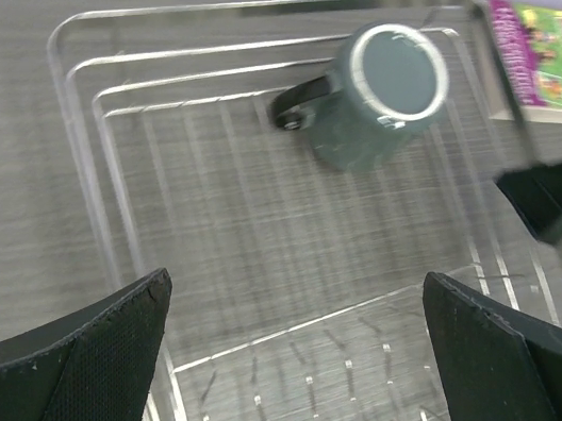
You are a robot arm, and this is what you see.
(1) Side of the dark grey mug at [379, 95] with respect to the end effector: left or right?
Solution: right
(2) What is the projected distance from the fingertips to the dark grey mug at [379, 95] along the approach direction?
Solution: roughly 158 mm
